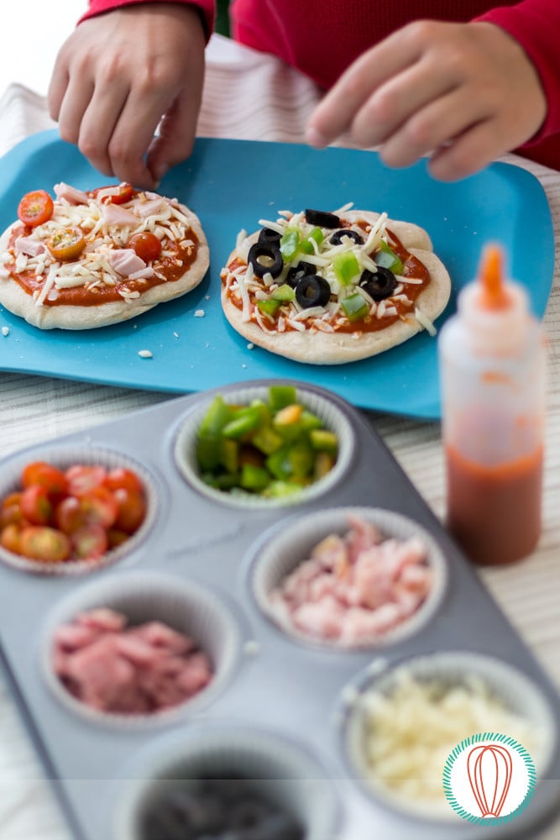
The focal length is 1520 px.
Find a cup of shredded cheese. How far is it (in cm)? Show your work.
Position in the image: (438, 723)
Opposite edges: (346, 753), (539, 691)
Span in pixels = √((539 - 346)² + (753 - 691)²) = 203 px
Real span ≈ 6.6 cm
Distance = focal length · real span / span in pixels = 1520 · 6.6 / 203 = 49.4 cm
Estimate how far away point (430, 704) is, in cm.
50.6
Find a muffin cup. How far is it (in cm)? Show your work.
Position in the image: (300, 549)
Opposite edges: (253, 561), (447, 576)
Span in pixels = √((447 - 253)² + (576 - 561)²) = 195 px
Real span ≈ 7.2 cm
Distance = focal length · real span / span in pixels = 1520 · 7.2 / 195 = 56.1 cm
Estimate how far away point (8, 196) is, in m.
0.853
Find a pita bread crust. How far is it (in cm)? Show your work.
Position in the image: (356, 339)
Opposite edges: (259, 346), (448, 274)
Span in pixels = √((448 - 259)² + (346 - 274)²) = 202 px
Real span ≈ 9.5 cm
Distance = focal length · real span / span in pixels = 1520 · 9.5 / 202 = 71.5 cm
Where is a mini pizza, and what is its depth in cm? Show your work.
Position in the image: (333, 285)
Opposite edges: (222, 290), (449, 280)
Span in pixels = √((449 - 222)² + (290 - 280)²) = 227 px
Real span ≈ 10.9 cm
Distance = focal length · real span / span in pixels = 1520 · 10.9 / 227 = 73.0 cm
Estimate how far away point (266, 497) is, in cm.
59.6
